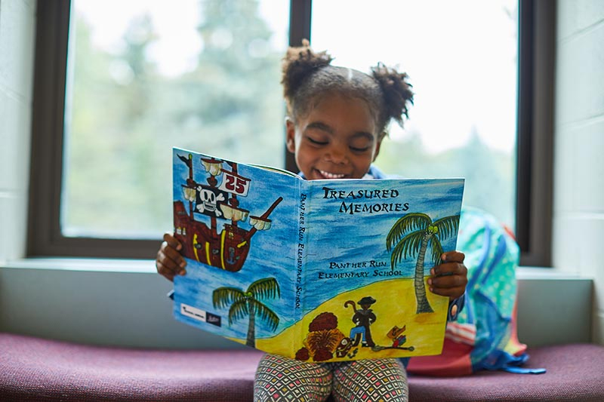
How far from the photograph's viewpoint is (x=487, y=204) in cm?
309

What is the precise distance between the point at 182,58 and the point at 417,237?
4255mm

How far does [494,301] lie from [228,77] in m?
4.21

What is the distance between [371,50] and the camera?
184 centimetres

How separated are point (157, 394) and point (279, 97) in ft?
13.6

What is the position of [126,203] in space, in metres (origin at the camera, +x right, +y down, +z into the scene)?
(-1.87, 0.02, 5.39)

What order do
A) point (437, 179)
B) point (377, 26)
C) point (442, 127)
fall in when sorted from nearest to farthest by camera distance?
point (437, 179) < point (377, 26) < point (442, 127)

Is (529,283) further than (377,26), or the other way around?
(377,26)

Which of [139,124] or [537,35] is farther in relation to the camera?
[139,124]

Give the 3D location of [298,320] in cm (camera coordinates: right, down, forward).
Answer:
(-1, 21, 89)

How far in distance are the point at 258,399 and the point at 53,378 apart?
44 centimetres

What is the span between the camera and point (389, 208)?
898mm

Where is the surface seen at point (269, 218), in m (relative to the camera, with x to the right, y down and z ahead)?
(-0.06, 0.03, 0.90)

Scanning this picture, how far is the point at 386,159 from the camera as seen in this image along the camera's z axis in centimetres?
462

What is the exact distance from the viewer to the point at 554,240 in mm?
1654

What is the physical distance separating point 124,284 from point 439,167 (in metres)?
2.99

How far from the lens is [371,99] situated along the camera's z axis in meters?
1.21

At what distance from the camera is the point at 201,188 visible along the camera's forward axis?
3.21 ft

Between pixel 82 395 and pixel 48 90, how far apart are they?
104 cm

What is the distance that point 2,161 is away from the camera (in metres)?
1.39

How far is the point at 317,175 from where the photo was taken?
3.86ft

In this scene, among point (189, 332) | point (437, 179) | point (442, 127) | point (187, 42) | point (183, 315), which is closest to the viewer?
point (437, 179)

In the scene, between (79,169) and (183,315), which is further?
(79,169)
